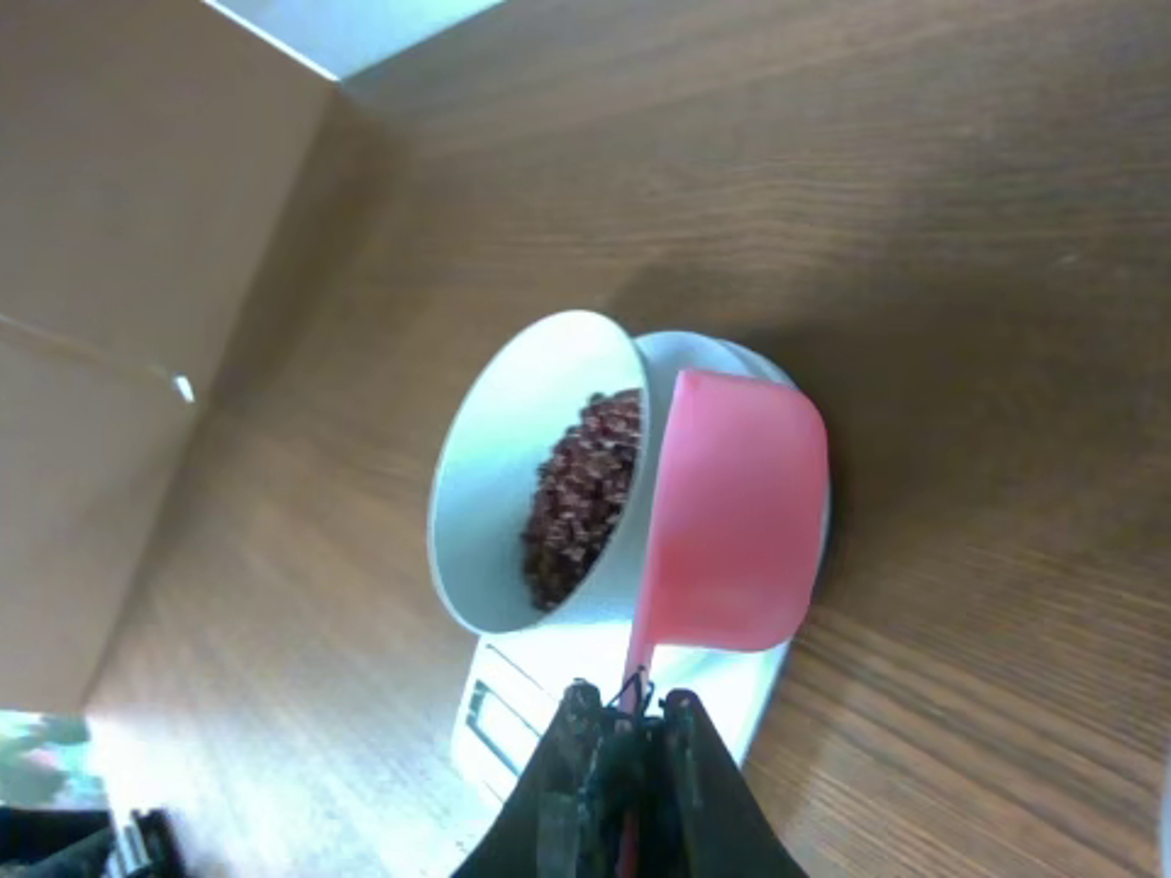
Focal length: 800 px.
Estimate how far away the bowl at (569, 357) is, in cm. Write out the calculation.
Physical span ≈ 11.7 cm
Edges: (525, 628), (563, 314)
Span in pixels = √((563 − 525)² + (628 − 314)²) = 316 px
Depth = focal length × physical span ÷ span in pixels = 800 × 11.7 ÷ 316 = 29.6 cm
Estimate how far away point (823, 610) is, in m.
0.280
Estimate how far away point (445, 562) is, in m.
0.308
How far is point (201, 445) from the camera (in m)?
0.895
